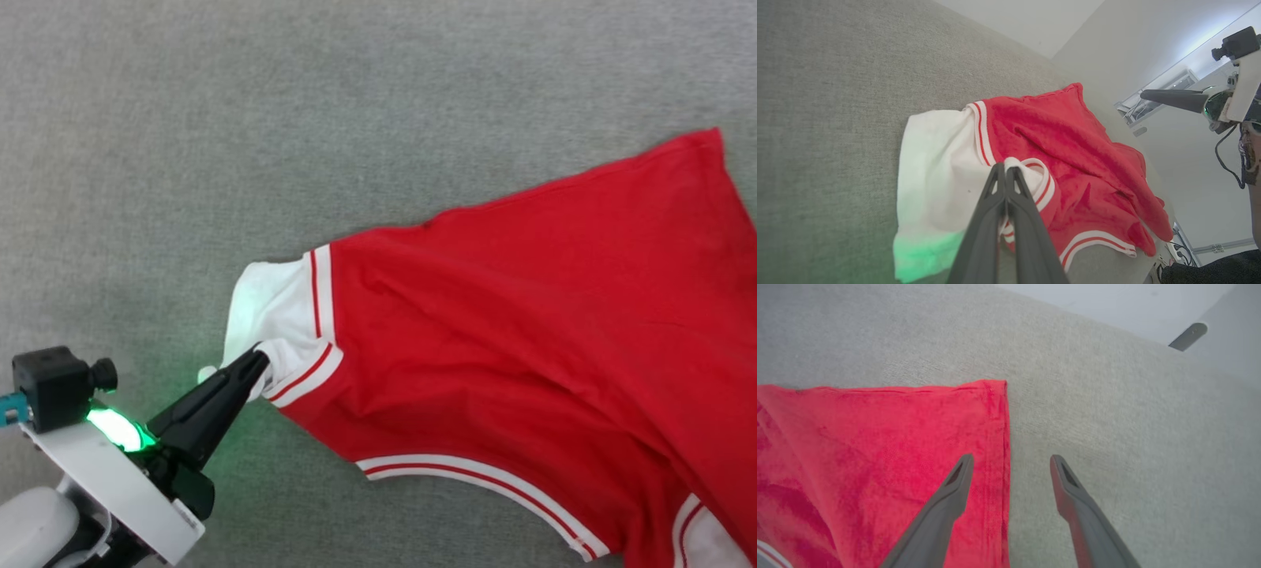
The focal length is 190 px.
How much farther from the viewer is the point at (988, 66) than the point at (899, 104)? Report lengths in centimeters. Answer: About 10.1 centimeters
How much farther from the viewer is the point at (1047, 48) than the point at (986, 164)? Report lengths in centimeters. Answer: About 54.9 centimeters
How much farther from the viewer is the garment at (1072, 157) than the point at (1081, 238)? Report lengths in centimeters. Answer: About 3.3 centimeters
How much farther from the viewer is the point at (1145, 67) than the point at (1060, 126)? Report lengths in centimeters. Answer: About 84.3 centimeters
